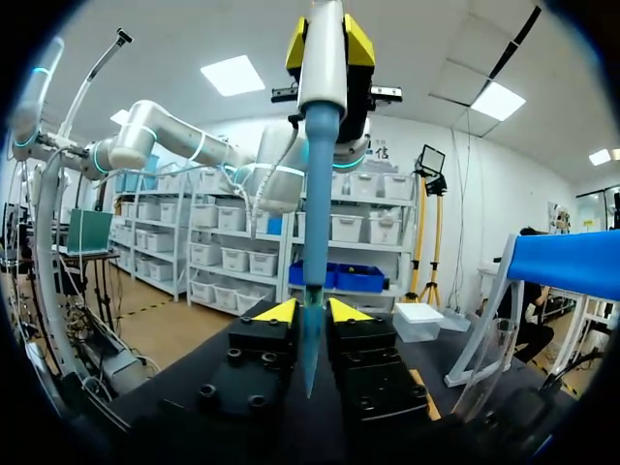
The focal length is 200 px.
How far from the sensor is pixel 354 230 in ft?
5.847

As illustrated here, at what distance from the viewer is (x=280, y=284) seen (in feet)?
6.040

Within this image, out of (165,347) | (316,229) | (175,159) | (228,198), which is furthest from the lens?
(175,159)

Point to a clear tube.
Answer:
(488, 372)

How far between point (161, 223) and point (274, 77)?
2.237 meters

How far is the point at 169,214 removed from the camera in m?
2.084

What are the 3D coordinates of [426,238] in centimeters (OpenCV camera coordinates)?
(131.6, 14.0, 212.7)

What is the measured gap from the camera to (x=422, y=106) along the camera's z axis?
6.247ft

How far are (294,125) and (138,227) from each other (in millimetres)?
3627

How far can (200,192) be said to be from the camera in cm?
205.7

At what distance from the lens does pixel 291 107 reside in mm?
2364

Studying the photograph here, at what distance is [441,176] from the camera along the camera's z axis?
163.8cm

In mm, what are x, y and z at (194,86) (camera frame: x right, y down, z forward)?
(-1503, -1760, 1785)

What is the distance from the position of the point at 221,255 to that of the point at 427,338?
2276mm

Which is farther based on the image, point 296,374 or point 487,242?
point 487,242

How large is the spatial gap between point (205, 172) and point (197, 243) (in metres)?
0.812

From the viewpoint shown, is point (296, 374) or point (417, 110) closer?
point (296, 374)

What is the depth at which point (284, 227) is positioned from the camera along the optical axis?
1.861 m
